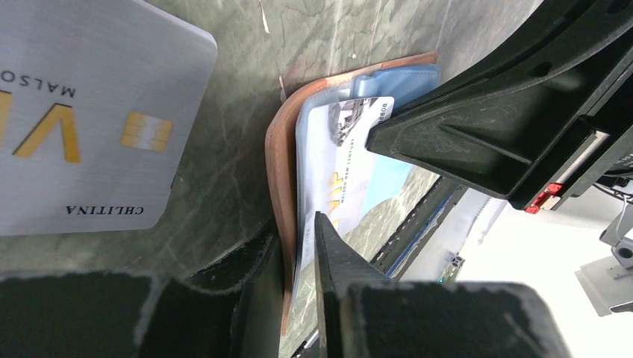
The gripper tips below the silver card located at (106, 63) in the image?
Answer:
Yes.
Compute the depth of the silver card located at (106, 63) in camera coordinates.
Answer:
66 millimetres.
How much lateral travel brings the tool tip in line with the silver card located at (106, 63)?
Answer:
37 millimetres left.
